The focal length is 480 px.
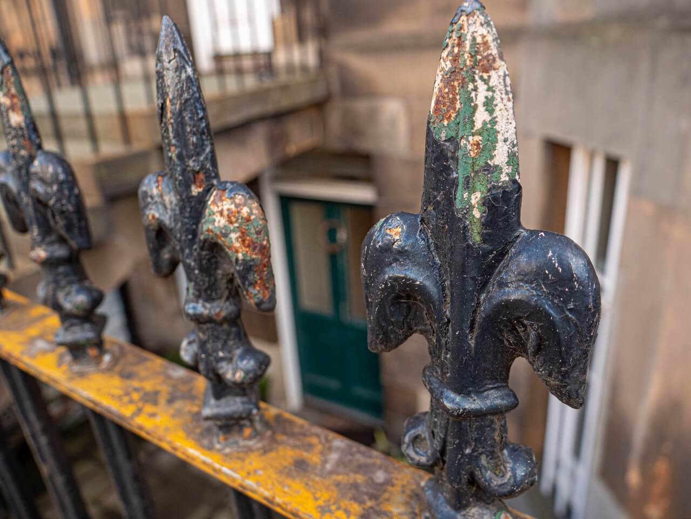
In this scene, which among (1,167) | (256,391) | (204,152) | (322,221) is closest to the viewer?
(204,152)

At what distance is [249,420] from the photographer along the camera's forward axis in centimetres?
107

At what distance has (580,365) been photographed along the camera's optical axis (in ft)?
2.05

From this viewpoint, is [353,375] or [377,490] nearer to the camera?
[377,490]

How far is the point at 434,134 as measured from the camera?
61 centimetres

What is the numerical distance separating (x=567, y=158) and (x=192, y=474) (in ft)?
14.0

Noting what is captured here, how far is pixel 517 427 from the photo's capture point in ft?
11.7

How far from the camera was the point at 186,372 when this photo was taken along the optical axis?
130 centimetres

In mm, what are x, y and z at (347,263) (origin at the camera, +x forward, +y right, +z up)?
(5102, 20, -43)

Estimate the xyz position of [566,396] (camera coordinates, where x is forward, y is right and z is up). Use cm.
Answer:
(66, 30, -19)

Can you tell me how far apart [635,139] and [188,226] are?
2.05 metres

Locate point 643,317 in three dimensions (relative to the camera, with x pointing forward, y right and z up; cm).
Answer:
(223, 139, -27)

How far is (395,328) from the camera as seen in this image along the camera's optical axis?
0.77m

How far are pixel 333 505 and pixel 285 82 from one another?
3.07m

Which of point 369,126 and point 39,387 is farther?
point 369,126

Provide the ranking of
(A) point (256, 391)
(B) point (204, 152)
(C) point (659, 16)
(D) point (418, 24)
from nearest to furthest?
1. (B) point (204, 152)
2. (A) point (256, 391)
3. (C) point (659, 16)
4. (D) point (418, 24)

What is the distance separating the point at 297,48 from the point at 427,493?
4118 mm

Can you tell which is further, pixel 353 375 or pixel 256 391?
pixel 353 375

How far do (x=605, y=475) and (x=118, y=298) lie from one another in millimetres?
5527

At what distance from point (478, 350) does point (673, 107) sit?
1.77 metres

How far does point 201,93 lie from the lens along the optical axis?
835mm

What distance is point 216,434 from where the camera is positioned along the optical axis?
3.50 feet

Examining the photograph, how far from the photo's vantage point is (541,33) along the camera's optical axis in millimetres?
2727
